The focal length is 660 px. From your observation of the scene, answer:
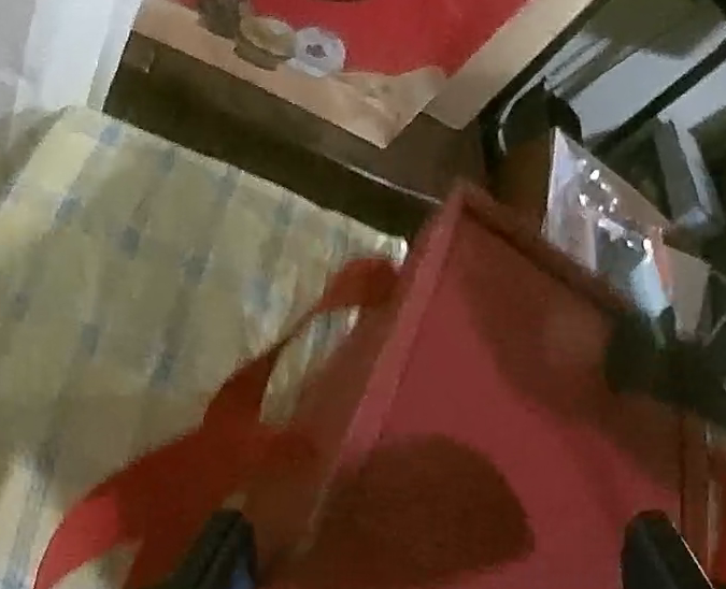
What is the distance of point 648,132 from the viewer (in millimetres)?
1024

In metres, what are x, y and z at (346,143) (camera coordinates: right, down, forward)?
(-0.017, -0.140, 0.613)

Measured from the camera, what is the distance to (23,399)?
19.7cm

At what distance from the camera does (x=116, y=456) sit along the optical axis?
0.673 ft

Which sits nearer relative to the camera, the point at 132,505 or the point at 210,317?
the point at 132,505

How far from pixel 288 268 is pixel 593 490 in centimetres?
16.8

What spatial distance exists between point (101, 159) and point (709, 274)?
0.799 m

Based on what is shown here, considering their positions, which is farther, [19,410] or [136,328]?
[136,328]

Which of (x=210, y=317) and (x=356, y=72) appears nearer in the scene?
(x=210, y=317)

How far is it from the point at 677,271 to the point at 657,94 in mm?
360

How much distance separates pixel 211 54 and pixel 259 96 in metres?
0.059

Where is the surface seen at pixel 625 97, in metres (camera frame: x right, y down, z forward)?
(0.419, -0.332, 1.004)

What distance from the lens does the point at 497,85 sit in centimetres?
66.1

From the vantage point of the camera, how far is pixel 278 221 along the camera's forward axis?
28.9cm

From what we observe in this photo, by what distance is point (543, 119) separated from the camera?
0.914 metres

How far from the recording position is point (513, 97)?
2.840 ft

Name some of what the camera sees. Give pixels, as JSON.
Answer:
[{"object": "flat red box", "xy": [499, 476]}]

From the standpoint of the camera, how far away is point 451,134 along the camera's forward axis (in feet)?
2.316
